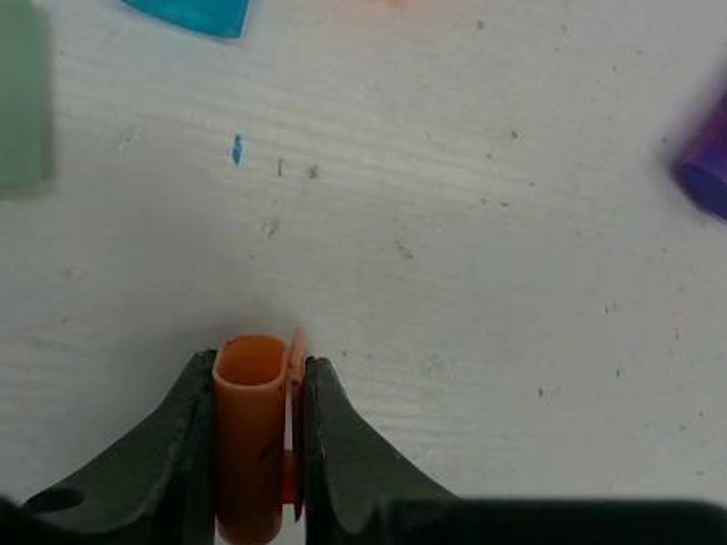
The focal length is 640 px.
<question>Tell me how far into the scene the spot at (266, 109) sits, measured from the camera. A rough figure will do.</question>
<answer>144 mm</answer>
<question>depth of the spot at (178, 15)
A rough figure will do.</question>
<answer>130 mm</answer>
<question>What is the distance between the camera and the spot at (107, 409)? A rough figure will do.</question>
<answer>143 mm</answer>
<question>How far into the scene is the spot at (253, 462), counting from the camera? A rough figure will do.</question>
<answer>115 mm</answer>
